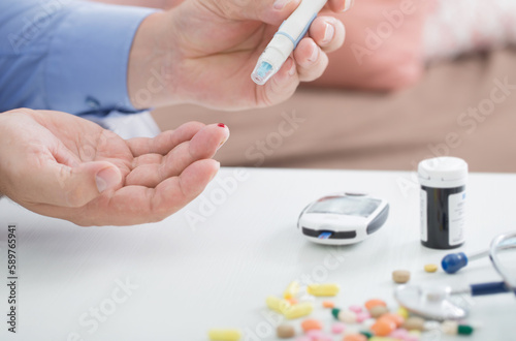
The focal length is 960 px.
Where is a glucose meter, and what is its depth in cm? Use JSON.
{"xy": [343, 218], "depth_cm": 58.0}
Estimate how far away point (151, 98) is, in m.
0.772
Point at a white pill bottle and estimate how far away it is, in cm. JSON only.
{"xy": [443, 202], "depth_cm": 56.2}
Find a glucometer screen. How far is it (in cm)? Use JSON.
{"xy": [346, 206], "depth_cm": 59.9}
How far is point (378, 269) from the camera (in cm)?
55.5
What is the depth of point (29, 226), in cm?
63.0
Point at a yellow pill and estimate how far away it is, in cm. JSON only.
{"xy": [323, 289], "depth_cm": 52.8}
